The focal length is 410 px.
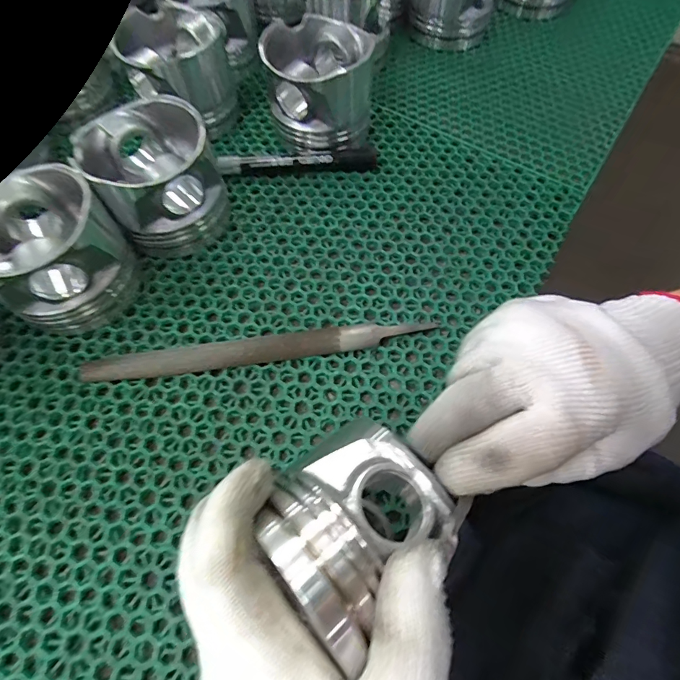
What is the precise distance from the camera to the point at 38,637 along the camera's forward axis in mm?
212

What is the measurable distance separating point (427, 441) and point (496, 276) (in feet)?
0.601

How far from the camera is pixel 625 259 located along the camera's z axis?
457 mm

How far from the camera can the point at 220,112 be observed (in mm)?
379

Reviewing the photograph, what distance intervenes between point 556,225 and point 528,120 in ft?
0.444

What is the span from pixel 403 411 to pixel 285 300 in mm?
116

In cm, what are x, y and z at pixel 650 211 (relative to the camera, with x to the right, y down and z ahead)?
(30.5, -12.7, 40.1)

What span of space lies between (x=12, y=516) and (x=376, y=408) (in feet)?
0.732

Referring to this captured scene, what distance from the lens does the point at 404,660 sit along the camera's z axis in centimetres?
12.5

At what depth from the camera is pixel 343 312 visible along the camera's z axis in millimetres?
298

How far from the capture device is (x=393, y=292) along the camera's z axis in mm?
306

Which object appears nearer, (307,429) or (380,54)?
(307,429)

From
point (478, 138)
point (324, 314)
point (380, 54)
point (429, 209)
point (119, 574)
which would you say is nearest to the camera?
point (119, 574)

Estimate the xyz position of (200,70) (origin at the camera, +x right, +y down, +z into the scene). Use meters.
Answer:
(-0.117, -0.226, 0.343)

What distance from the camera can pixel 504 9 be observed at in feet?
1.519

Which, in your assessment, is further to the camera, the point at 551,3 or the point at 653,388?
the point at 551,3

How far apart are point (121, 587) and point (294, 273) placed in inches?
8.77

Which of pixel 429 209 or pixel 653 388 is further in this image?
pixel 429 209

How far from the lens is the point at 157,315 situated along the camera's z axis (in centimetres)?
29.5

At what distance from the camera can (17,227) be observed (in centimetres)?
27.3

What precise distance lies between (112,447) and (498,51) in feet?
1.724

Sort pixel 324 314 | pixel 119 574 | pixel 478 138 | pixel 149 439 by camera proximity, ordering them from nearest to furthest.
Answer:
pixel 119 574, pixel 149 439, pixel 324 314, pixel 478 138

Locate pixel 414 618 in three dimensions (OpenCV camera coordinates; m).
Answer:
(0.024, 0.090, 0.132)
